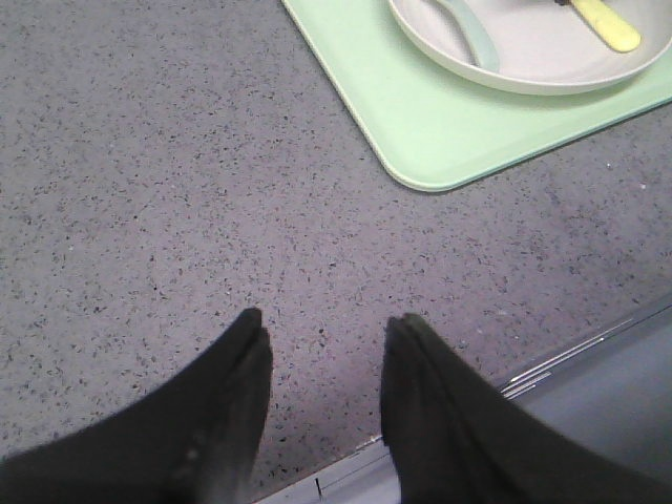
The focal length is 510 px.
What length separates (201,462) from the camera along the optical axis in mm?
68

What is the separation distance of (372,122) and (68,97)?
0.22m

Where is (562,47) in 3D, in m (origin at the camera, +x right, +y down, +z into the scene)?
(0.169, -0.136, 0.391)

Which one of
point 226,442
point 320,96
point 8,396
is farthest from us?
point 320,96

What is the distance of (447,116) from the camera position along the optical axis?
0.36 m

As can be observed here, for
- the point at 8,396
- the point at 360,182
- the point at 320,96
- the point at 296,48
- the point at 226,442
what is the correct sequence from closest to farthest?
the point at 226,442 → the point at 8,396 → the point at 360,182 → the point at 320,96 → the point at 296,48

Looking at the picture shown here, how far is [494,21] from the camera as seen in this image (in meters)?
0.40

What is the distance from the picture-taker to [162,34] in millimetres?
405

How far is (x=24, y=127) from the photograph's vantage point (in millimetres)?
358

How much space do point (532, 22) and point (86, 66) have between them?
34.2 cm

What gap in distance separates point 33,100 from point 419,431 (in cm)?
38.2

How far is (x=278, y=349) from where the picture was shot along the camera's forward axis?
11.06 inches

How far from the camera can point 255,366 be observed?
10.0 cm

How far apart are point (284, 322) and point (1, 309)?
0.16 metres

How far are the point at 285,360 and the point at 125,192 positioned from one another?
0.501 ft

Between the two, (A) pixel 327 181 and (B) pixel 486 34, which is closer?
(A) pixel 327 181

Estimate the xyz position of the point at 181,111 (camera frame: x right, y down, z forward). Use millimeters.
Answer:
(-110, -83, 365)

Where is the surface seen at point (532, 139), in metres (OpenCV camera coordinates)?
(0.133, -0.061, 0.351)

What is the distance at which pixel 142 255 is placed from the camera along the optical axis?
309 millimetres

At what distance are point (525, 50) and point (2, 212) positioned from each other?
0.38 meters

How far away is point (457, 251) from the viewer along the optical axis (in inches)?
12.24

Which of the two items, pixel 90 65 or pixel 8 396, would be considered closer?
pixel 8 396

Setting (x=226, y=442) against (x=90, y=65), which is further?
(x=90, y=65)
